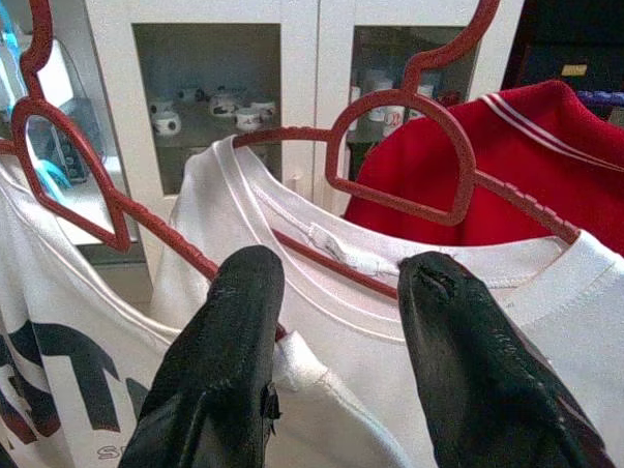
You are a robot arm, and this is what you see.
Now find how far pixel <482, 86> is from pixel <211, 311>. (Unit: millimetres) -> 848 mm
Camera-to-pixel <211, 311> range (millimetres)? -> 74 mm
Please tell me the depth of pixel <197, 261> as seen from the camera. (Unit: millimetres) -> 150 mm
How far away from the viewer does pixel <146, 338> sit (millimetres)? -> 235 mm
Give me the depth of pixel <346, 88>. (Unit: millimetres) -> 765 mm
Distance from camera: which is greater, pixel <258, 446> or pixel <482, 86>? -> pixel <482, 86>
